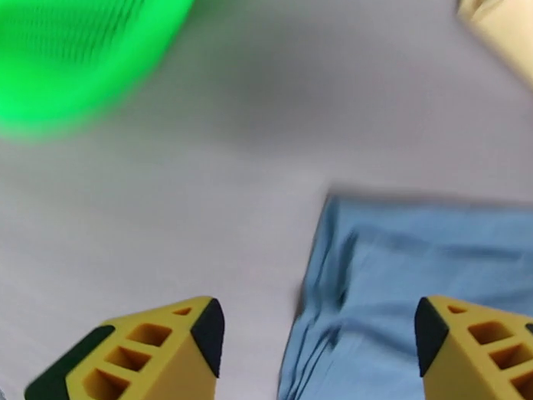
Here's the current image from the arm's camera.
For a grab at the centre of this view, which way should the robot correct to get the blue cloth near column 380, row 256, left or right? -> Right
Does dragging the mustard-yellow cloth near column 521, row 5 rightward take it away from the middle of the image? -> Yes
